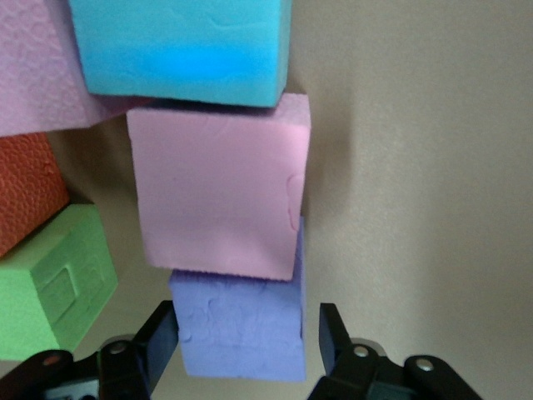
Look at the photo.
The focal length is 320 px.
Which side of the photo is the light blue block at (179, 45) not on, left or right?
right
Which would a tape measure from the camera show a smaller reading for, the light blue block at (179, 45) or the purple block at (237, 351)?
the light blue block
If only the right half of the picture were blacked out, would the light blue block at (179, 45) be mostly blacked out too?
no
